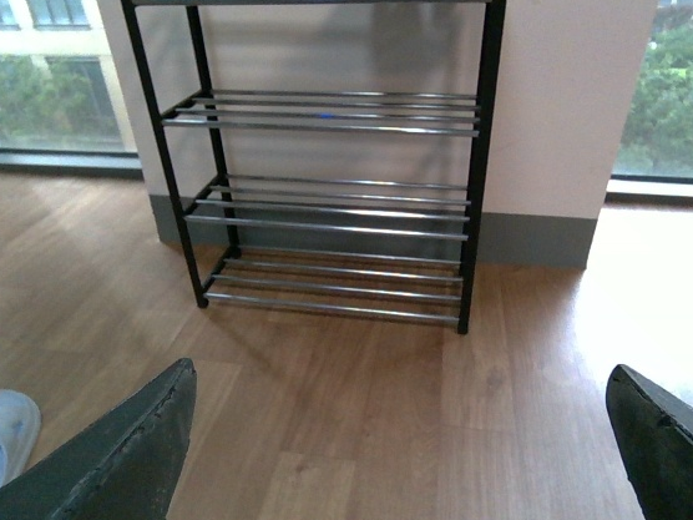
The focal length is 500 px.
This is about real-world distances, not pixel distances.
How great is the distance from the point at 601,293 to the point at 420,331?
1.244 ft

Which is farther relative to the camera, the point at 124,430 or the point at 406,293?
the point at 406,293

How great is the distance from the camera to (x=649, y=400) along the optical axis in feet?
0.27

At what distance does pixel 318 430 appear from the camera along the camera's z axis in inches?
27.77

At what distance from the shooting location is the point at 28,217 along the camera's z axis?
53.49 inches

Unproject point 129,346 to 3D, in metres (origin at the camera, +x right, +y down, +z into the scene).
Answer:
(-0.382, 0.151, 0.879)

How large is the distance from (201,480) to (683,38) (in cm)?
137.7

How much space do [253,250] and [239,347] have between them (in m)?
0.34

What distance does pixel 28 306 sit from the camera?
100.2 cm

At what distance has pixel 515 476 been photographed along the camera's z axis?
2.076 ft

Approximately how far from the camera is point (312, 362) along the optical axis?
0.82 meters

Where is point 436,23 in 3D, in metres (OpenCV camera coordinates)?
(0.146, -0.384, 0.799)

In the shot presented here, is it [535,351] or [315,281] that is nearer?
[535,351]

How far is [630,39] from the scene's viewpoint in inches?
29.88

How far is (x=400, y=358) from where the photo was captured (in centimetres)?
82.0

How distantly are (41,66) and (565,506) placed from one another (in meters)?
1.84

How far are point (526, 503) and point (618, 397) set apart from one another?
60.6 cm

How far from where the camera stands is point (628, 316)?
887mm

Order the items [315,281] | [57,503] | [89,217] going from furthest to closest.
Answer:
[89,217], [315,281], [57,503]

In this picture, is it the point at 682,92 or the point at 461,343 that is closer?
the point at 461,343

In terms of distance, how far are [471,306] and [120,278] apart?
739 mm

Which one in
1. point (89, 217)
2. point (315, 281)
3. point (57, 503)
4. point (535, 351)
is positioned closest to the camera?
point (57, 503)

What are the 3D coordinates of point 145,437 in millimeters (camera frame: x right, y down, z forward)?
(-32, 28, 78)
